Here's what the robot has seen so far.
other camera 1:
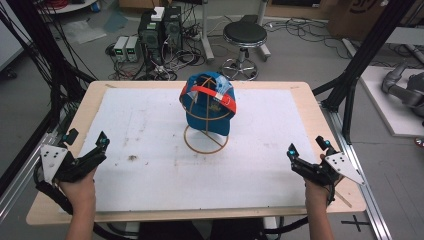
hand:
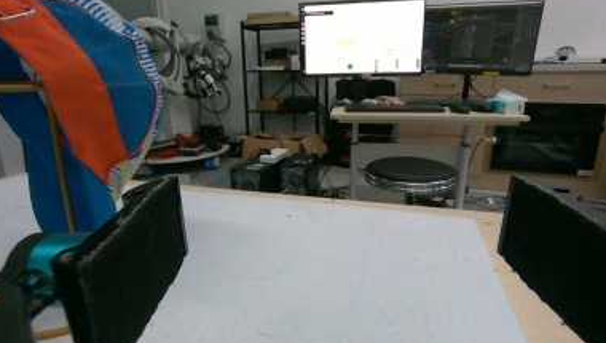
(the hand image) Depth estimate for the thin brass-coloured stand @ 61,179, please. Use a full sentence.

The thin brass-coloured stand @ 61,179 lies at roughly 25.8 centimeters from the camera.

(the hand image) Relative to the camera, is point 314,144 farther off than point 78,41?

yes

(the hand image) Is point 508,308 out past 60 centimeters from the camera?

no

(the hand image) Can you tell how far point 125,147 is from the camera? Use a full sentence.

Point 125,147 is at a depth of 26.3 centimeters.

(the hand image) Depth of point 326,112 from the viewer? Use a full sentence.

The camera is separated from point 326,112 by 323.0 centimeters.

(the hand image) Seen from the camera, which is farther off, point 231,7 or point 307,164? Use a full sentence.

Checking point 231,7 against point 307,164, the farther from the camera turns out to be point 231,7.

